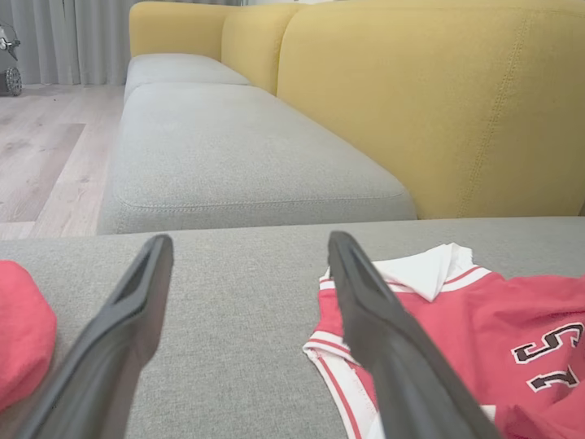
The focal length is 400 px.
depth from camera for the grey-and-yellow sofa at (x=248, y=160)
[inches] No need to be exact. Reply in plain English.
The grey-and-yellow sofa at (x=248, y=160) lies at roughly 28 inches from the camera.
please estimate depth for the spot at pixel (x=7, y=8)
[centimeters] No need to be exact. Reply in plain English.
The range from the camera to the spot at pixel (x=7, y=8) is 282 centimeters.
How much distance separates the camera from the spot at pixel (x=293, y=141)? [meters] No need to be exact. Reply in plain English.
From the viewpoint of this photo, the spot at pixel (x=293, y=141) is 0.84 meters away.
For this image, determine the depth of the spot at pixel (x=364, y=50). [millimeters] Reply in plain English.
The estimated depth of the spot at pixel (x=364, y=50) from the camera is 980 millimeters.
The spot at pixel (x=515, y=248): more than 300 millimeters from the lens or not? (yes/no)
Yes.
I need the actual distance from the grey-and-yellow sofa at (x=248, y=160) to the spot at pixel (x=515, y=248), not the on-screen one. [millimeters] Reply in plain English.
The distance of the grey-and-yellow sofa at (x=248, y=160) from the spot at pixel (x=515, y=248) is about 434 millimeters.
